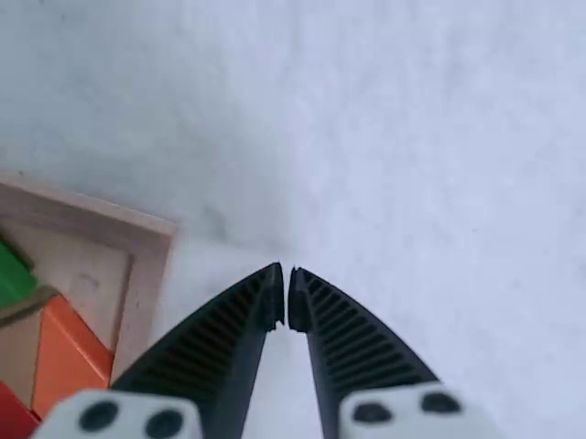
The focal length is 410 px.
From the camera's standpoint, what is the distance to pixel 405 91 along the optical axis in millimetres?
116

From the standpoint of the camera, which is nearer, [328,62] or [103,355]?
[328,62]

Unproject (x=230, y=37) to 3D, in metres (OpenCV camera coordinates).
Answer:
(-0.019, -0.049, 0.110)

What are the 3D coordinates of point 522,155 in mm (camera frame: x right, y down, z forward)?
(66, -19, 124)

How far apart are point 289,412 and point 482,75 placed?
0.452 ft

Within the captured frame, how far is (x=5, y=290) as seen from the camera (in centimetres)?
12.9

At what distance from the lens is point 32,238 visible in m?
0.13

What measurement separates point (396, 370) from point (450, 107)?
0.07 meters

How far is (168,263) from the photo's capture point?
5.04 inches

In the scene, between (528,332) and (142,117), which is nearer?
(142,117)

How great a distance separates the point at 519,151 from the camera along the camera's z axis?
123mm

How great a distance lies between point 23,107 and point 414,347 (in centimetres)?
14.7

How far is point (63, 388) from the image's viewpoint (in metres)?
0.14

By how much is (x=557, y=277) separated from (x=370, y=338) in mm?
85

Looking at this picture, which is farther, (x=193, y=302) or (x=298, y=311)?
(x=193, y=302)

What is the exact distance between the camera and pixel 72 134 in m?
0.12

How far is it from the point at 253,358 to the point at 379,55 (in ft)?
0.29

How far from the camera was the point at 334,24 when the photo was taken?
0.11 metres

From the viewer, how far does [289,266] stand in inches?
5.43

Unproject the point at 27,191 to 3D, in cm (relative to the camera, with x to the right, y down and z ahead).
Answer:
(-7.9, -0.8, 11.9)
